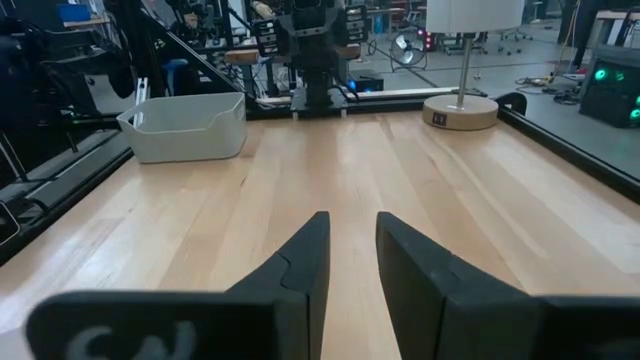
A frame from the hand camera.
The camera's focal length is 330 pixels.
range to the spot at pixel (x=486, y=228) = 350 millimetres.
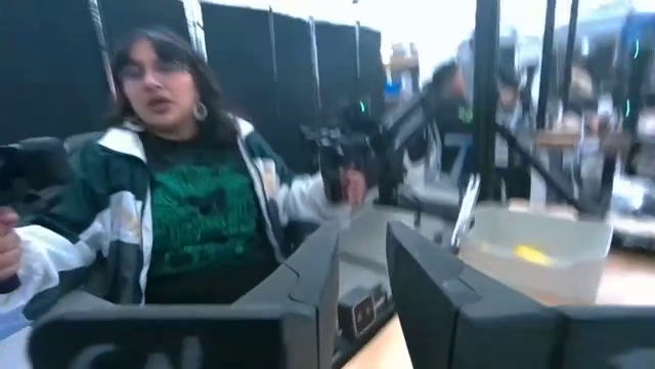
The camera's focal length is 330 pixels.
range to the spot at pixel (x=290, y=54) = 1706 millimetres.
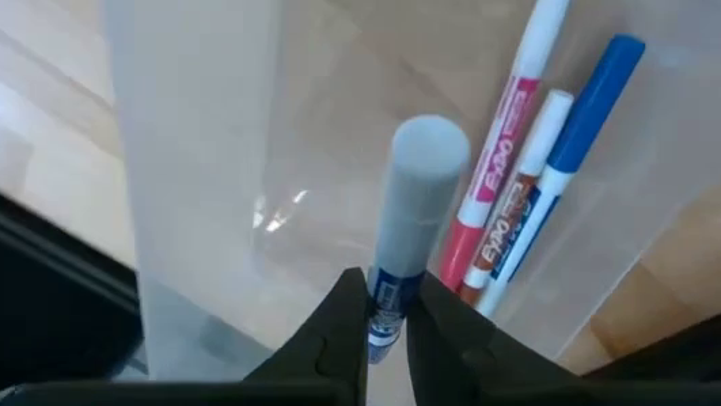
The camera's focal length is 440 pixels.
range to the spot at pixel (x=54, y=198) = 232 millimetres.
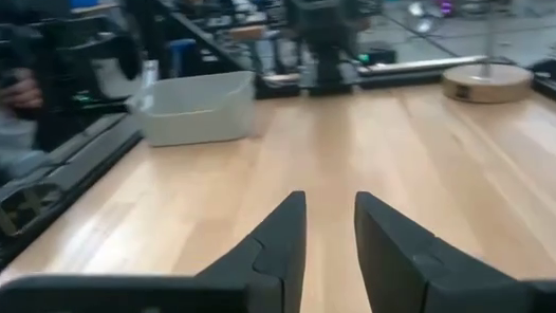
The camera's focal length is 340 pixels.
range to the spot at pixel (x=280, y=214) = 88 millimetres.
